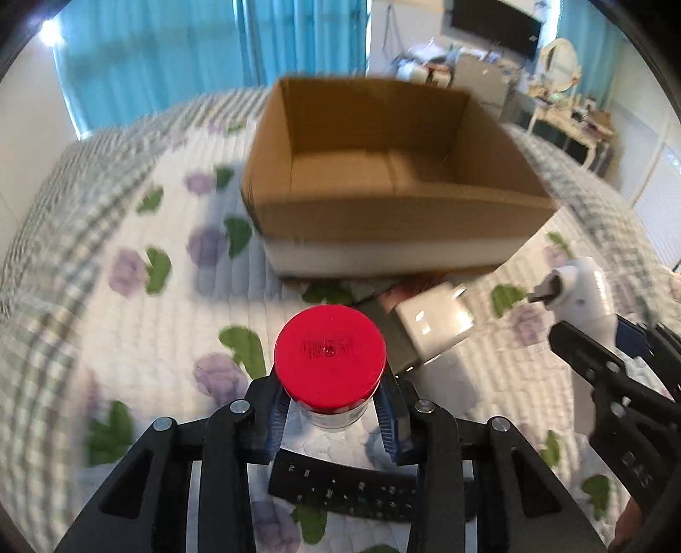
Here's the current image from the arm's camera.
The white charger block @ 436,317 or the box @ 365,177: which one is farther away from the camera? the box
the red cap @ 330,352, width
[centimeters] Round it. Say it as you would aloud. three centimetres
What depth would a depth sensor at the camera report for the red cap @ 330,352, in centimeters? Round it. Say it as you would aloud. seven centimetres
